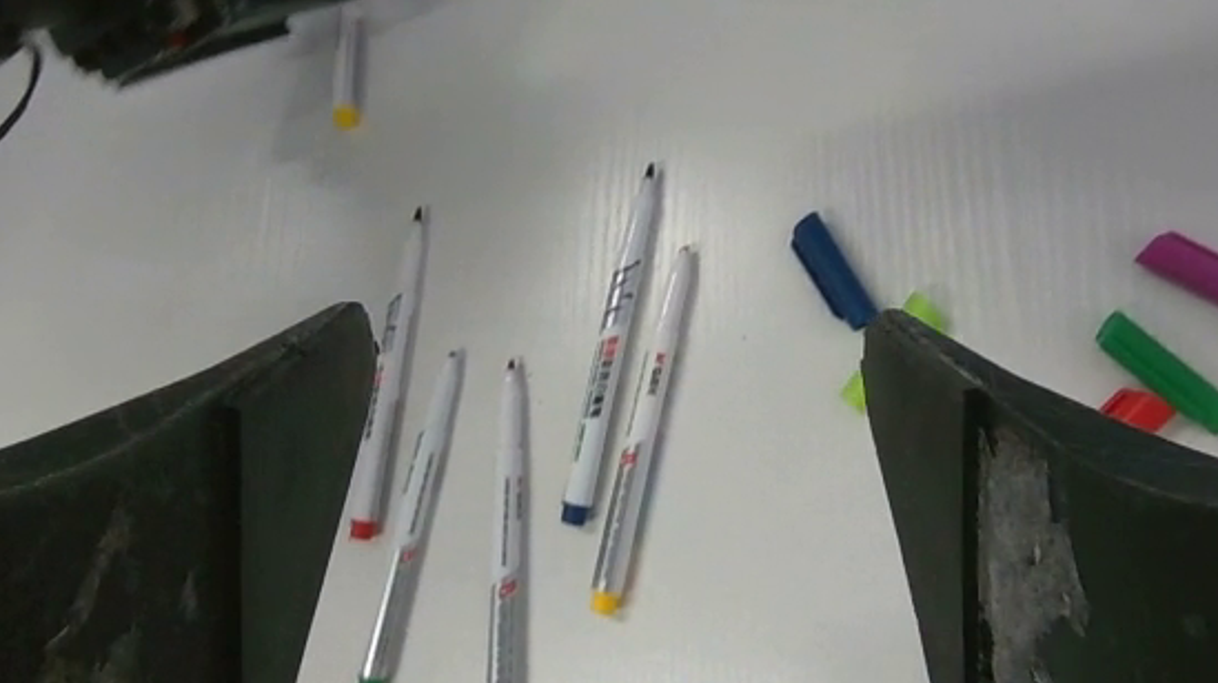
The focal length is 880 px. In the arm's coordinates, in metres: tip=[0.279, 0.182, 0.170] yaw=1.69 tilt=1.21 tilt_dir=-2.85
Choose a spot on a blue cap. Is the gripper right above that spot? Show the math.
Blue cap: pixel (835, 269)
Where the gripper would land: (838, 398)
Error right in the picture ≈ 0.003 m
Error up in the picture ≈ 0.042 m
Picture right, in the arm's axes = (cos(yaw), sin(yaw)) = (cos(1.69), sin(1.69)) = (-0.119, 0.993)
Picture up, in the arm's axes = (-sin(yaw), cos(yaw)) = (-0.993, -0.119)
Move = error right * picture right + error up * picture up = 0.003 * (-0.119, 0.993) + 0.042 * (-0.993, -0.119) = (-0.042, -0.002) m
Goal = tip + move = (0.279, 0.182) + (-0.042, -0.002) = (0.237, 0.180) m
Distance to move = sqrt((-0.042)^2 + (-0.002)^2) = 0.042 m
Lined up (within 0.02 m)? 0.042 >= 0.02, so no
